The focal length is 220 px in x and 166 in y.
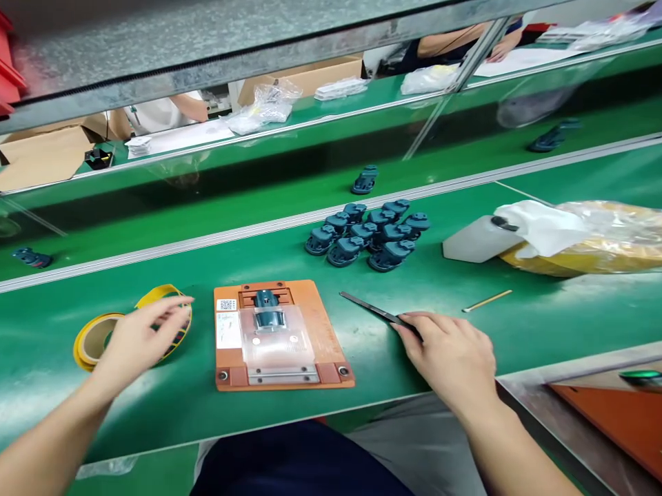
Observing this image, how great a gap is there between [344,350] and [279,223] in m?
0.320

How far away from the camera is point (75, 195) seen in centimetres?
58.2

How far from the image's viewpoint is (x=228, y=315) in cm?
34.8

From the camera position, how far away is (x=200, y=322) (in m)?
0.334

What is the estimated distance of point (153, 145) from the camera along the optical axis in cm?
69.7

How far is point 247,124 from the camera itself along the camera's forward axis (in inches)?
32.48

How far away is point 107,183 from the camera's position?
0.635 meters

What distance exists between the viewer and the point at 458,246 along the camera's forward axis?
1.693 ft

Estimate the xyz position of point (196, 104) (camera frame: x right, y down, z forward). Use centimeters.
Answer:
(-53.1, -83.9, 78.7)

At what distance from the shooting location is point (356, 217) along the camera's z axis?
19.65 inches

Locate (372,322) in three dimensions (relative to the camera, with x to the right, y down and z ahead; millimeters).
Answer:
(57, 157, 419)

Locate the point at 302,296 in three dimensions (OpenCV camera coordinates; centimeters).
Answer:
(-4.6, 10.9, 39.6)

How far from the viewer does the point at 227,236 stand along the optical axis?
43.1cm
